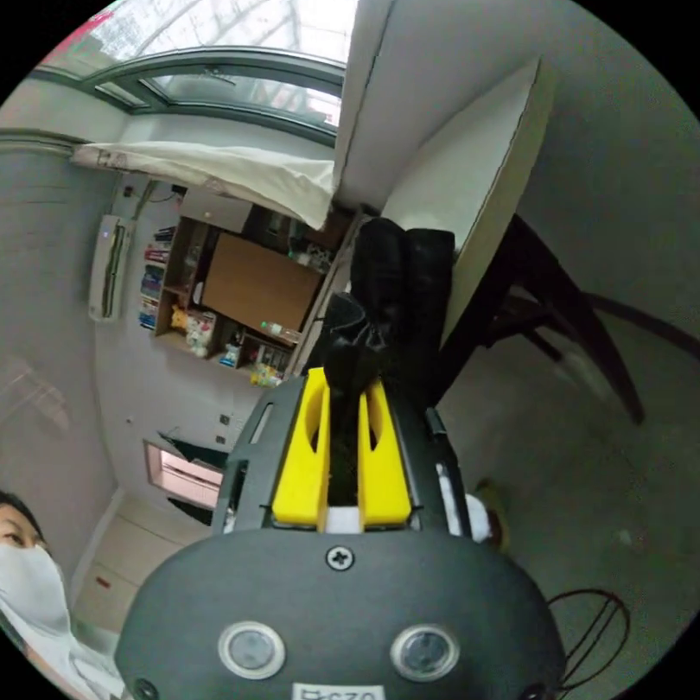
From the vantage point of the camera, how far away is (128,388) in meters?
2.16

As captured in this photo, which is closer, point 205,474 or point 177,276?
point 177,276

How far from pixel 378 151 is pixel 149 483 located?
4675mm

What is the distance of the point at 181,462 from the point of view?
2.84 metres

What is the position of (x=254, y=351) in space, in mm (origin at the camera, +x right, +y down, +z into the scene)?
(-841, 3, 2056)

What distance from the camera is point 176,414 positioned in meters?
2.37

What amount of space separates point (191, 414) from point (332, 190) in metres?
2.65

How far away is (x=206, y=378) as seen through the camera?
7.440 feet

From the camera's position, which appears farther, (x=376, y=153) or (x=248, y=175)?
(x=248, y=175)

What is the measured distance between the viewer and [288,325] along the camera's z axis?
5.571ft

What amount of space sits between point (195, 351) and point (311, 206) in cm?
152.7

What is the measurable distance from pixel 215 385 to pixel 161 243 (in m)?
1.48

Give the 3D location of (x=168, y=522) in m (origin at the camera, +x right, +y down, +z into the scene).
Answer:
(-3.017, 2.774, 2.723)

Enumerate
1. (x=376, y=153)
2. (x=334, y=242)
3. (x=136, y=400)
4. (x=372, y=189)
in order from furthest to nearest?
(x=136, y=400) → (x=334, y=242) → (x=372, y=189) → (x=376, y=153)

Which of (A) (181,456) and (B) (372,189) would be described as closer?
(B) (372,189)

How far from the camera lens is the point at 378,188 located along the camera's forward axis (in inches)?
38.45

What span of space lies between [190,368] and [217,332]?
0.67 meters

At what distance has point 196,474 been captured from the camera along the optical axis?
2.97 meters

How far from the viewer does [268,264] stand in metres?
1.59

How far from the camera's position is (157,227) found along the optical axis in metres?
1.64

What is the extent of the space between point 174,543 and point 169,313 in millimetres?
3586

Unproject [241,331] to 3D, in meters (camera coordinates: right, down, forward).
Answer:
(-0.884, -0.161, 1.882)

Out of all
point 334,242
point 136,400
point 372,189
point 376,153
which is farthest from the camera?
point 136,400
